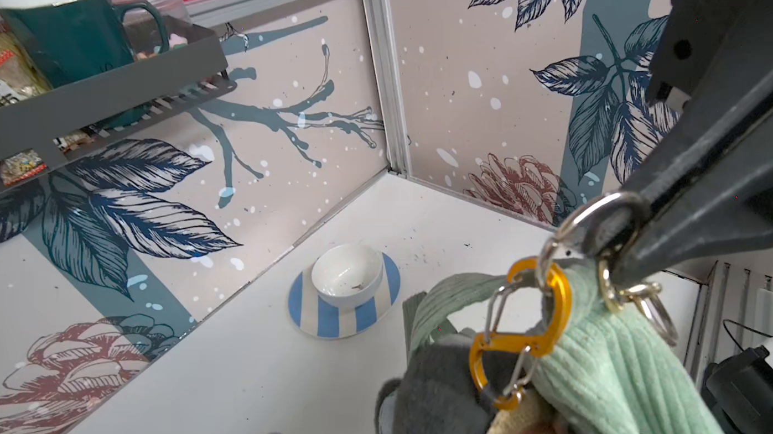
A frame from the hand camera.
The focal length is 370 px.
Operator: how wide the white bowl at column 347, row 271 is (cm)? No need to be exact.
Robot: 12 centimeters.
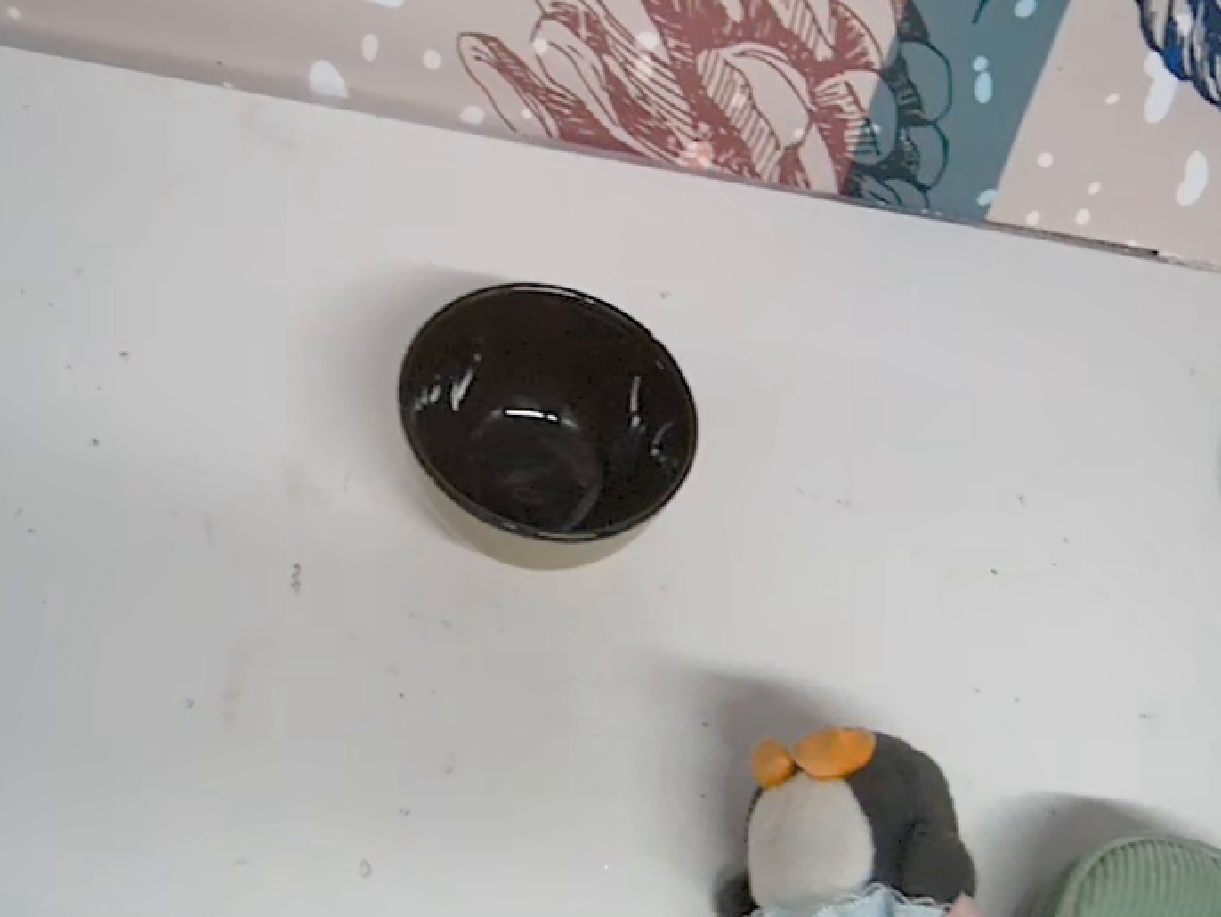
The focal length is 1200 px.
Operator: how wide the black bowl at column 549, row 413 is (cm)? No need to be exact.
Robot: 11 centimeters.
